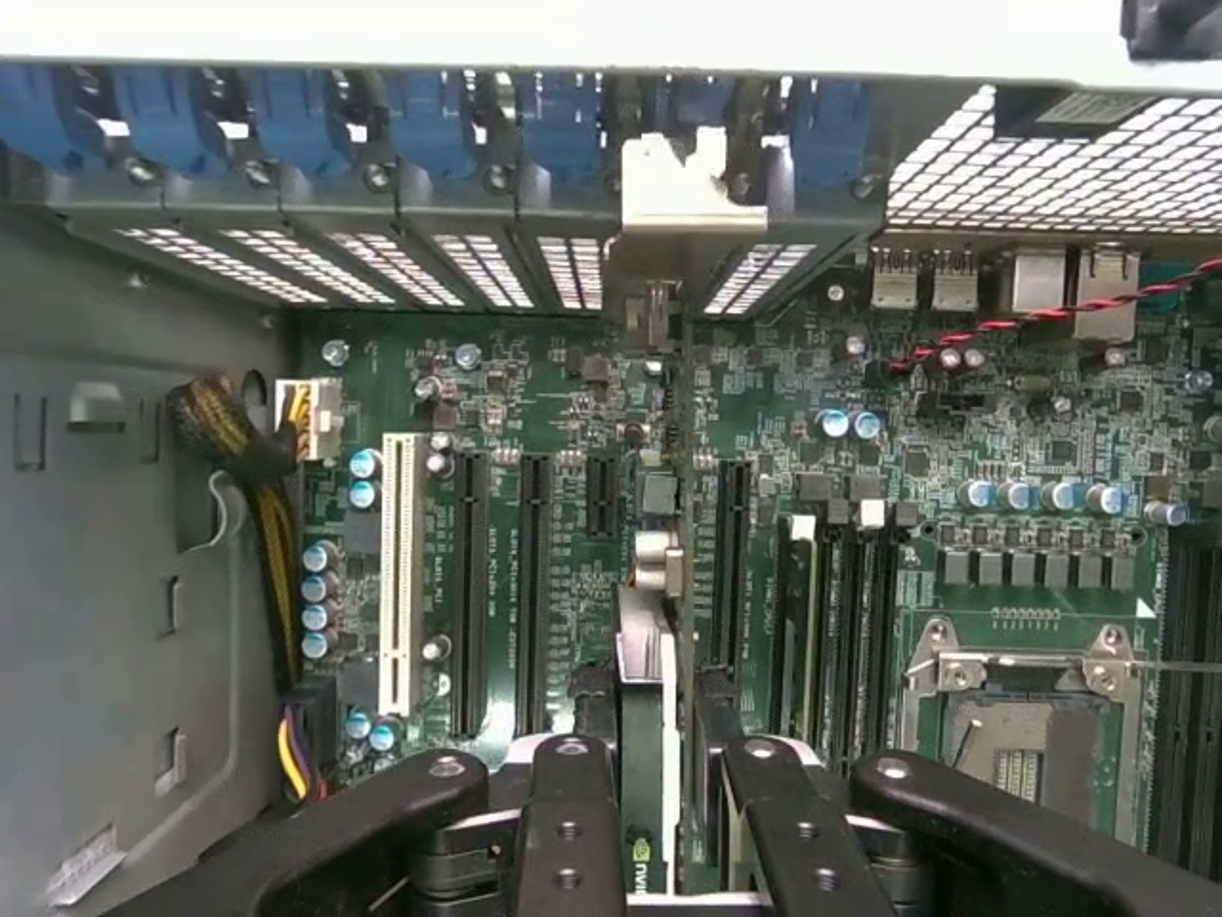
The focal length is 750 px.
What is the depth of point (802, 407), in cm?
23.2
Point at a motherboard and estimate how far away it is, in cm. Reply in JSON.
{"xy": [923, 554], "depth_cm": 23.3}
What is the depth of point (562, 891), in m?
0.072
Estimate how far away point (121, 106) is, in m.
0.111
